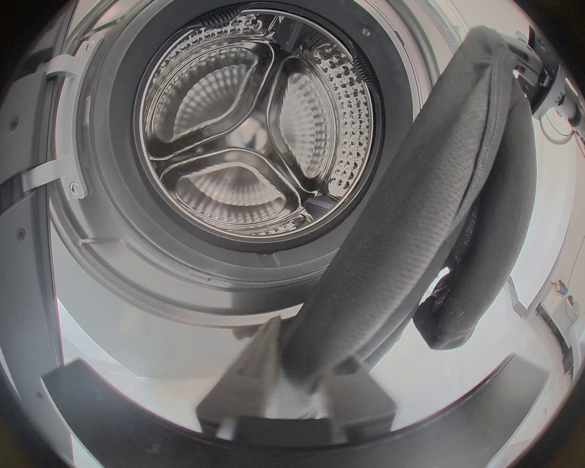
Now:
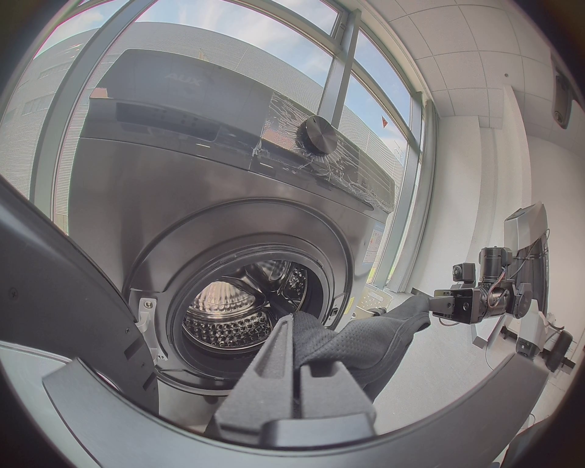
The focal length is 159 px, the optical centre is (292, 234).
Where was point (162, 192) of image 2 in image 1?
out of view
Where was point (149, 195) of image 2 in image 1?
out of view
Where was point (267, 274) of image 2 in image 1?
[302, 165]
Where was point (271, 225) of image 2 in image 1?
out of view
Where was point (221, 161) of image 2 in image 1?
out of view
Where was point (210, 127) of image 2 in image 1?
out of view
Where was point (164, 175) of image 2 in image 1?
out of view
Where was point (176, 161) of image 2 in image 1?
out of view
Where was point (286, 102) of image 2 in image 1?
out of view
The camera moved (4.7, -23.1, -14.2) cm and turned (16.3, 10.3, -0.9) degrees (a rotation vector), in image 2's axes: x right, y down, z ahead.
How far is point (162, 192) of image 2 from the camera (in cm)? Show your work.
Match in image 1: out of view, so can't triangulate
Depth by eye ≈ 13.9 cm
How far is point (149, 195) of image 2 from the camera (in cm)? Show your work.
Match in image 1: out of view, so can't triangulate
Depth by eye ≈ 13.2 cm
